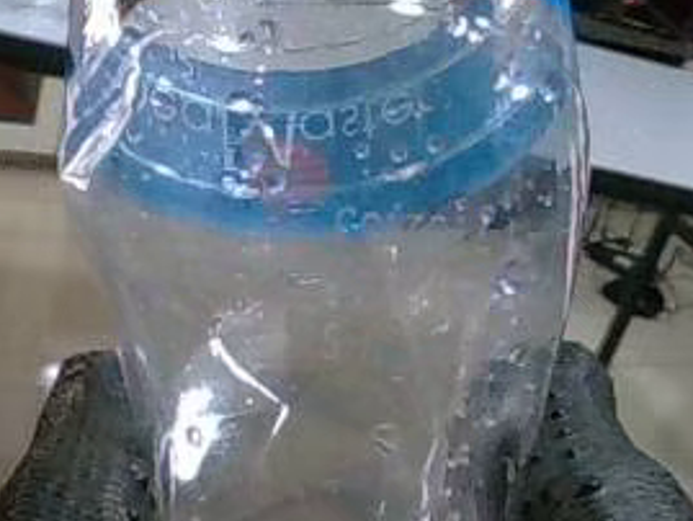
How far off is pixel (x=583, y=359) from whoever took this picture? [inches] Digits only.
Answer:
3.7
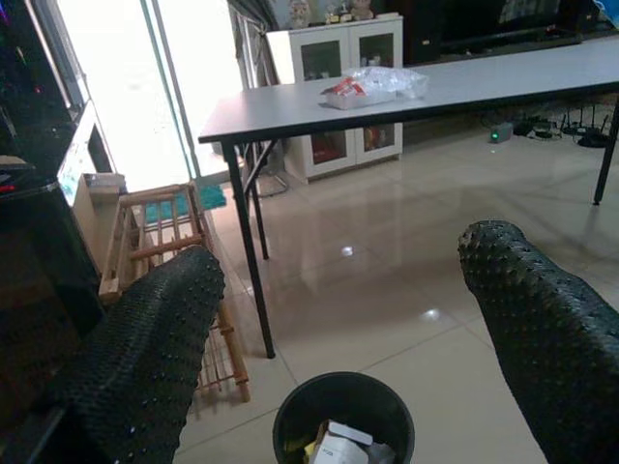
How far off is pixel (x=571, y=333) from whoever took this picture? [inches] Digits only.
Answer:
2.5
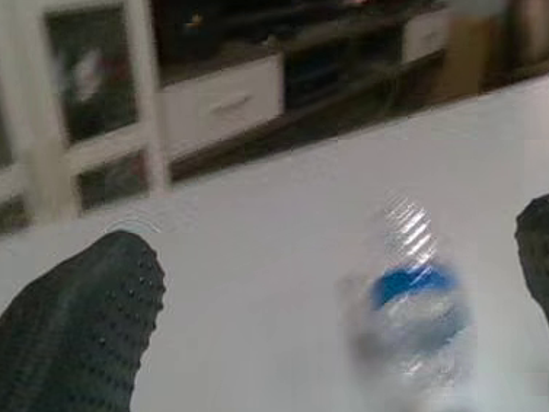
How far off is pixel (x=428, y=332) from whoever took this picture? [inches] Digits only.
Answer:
12.9
